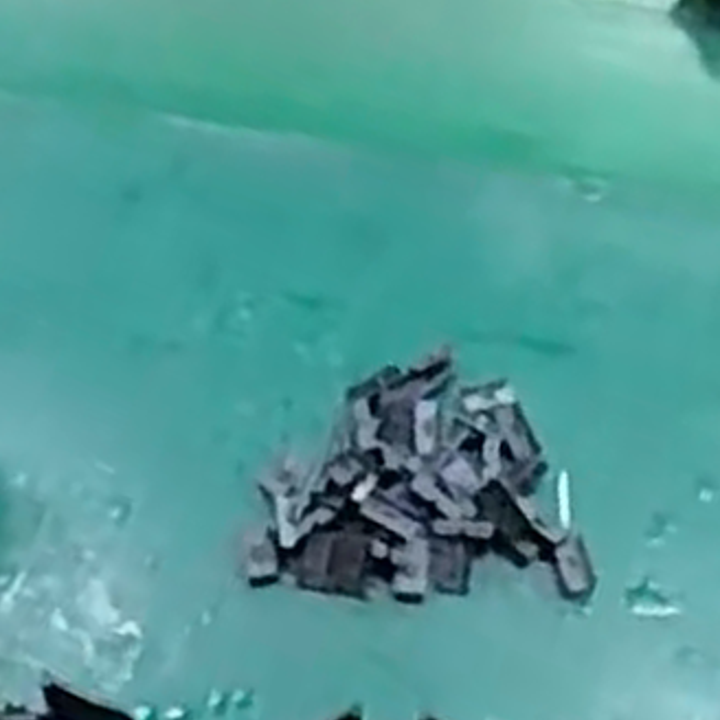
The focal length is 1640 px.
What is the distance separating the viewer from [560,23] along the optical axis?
1.616ft

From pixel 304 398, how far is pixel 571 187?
0.10 meters

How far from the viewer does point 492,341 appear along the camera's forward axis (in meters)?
0.43

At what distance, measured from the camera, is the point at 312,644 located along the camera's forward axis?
38.8 cm

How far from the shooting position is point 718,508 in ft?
1.32

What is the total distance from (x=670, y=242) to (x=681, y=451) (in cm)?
6.3

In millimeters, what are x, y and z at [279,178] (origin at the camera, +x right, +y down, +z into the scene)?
(-23, -51, 459)

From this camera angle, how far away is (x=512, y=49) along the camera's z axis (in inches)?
19.15

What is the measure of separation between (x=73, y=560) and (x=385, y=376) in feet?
0.29

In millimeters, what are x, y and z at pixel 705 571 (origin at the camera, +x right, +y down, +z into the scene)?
(81, 49, 396)

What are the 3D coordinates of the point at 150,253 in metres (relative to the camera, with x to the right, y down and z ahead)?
(-0.058, -0.029, 0.446)

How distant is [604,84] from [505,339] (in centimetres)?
9.9

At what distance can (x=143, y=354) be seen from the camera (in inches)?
16.91

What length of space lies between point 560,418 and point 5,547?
0.14 metres

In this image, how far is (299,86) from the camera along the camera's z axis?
47.9 centimetres

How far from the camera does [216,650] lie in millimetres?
388

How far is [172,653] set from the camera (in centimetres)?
38.7
